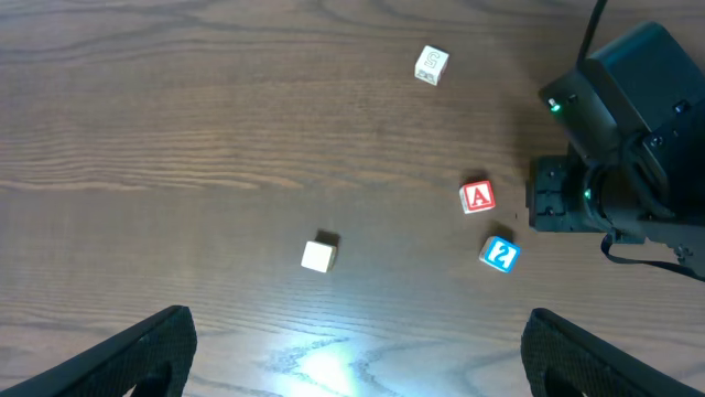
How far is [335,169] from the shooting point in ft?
1.492

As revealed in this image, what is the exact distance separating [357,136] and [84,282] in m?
0.423

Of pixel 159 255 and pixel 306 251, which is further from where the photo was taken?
pixel 159 255

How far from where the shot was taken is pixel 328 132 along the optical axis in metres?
0.462

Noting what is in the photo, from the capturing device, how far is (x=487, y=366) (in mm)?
402

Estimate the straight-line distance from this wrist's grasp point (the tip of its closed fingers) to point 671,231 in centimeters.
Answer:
18.6

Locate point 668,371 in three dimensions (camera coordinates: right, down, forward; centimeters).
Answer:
(33.2, 18.3, 37.7)

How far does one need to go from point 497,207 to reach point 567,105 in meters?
0.221

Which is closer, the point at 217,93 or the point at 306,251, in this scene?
the point at 306,251

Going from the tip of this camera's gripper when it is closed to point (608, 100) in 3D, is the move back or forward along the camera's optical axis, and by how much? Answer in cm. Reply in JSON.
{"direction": "forward", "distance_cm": 10.0}

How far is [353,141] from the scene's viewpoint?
456 millimetres

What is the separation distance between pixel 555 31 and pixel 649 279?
1.009 ft

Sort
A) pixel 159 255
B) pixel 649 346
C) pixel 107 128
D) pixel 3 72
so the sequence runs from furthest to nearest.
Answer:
pixel 3 72
pixel 107 128
pixel 159 255
pixel 649 346

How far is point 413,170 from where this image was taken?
1.445 ft

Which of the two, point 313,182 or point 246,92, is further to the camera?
point 246,92

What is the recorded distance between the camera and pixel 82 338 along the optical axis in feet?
1.563

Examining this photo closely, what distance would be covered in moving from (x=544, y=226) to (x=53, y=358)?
627 mm

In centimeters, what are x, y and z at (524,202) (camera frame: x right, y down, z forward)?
(19.8, 0.4, 41.8)

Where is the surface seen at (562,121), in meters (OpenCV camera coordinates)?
(0.129, -0.048, 0.222)

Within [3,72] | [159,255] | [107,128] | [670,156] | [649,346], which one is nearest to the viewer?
[670,156]

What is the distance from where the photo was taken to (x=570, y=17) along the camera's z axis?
0.435m

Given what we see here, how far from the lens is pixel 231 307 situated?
1.486 ft

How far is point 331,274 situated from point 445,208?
16.0cm

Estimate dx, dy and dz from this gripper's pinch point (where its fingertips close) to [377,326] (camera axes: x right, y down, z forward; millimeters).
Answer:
(27, 118, 329)

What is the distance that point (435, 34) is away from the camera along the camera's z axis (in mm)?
457

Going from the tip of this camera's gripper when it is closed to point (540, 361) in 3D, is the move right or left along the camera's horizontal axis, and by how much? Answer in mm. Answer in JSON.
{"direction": "right", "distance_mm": 46}

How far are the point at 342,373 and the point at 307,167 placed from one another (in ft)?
0.835
